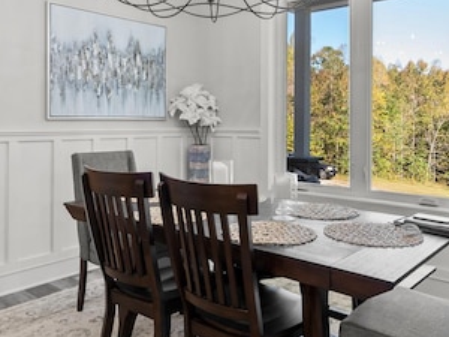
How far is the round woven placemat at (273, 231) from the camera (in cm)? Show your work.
Edge pixels: (230, 231), (317, 235)
Physical size ≈ 36.2 cm
Apparent size = √((317 - 230)² + (235 - 231)²) = 87 px
Focal length ≈ 460 px
Depth = focal length × physical size / apparent size = 460 × 36.2 / 87 = 191.4 cm
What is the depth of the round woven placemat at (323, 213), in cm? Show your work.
Edge pixels: (288, 210), (359, 213)
Physical size ≈ 36.8 cm
Apparent size = √((359 - 288)² + (213 - 210)²) = 71 px
Depth = focal length × physical size / apparent size = 460 × 36.8 / 71 = 238.4 cm
